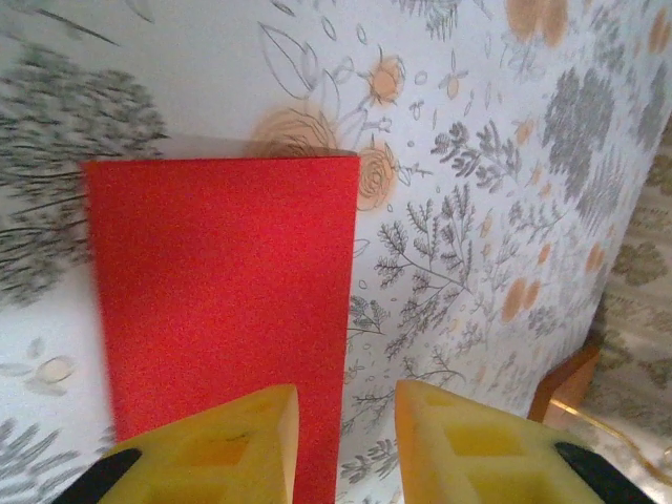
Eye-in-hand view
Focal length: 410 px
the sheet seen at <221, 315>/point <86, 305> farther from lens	the sheet seen at <221, 315>
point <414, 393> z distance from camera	3 inches
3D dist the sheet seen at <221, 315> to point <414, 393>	3 inches
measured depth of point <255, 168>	5 inches
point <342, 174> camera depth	6 inches
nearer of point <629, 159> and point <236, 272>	point <236, 272>
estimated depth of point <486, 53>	8 inches
